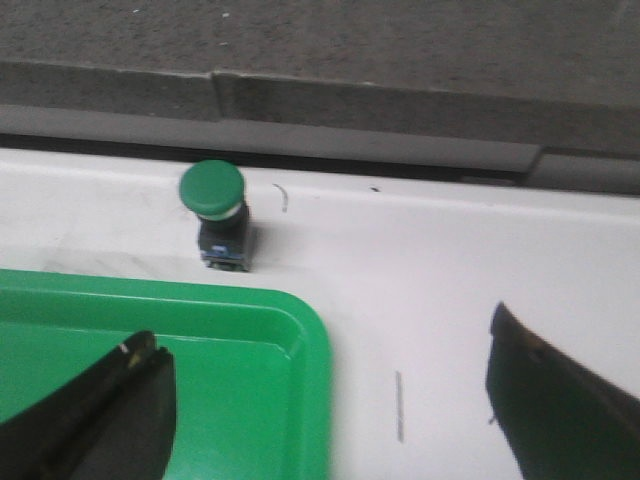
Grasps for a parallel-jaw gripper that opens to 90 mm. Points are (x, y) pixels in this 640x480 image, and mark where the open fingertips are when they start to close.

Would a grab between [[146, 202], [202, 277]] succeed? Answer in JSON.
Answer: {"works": false, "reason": "slips"}

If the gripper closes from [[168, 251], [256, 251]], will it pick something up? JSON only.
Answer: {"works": false, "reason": "slips"}

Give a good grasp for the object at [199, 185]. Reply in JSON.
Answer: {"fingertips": [[168, 225], [265, 204]]}

